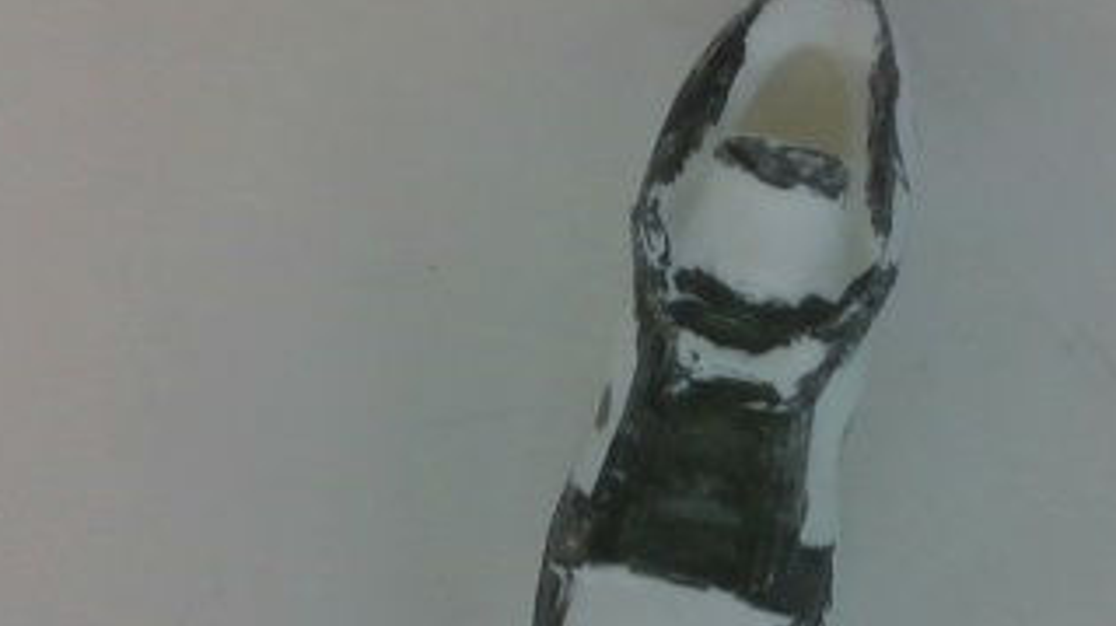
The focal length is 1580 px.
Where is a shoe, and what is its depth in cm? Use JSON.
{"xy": [690, 533], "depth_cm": 27.3}
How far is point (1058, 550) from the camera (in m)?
0.31
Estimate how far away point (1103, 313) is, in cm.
32.4
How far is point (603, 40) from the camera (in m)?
0.34
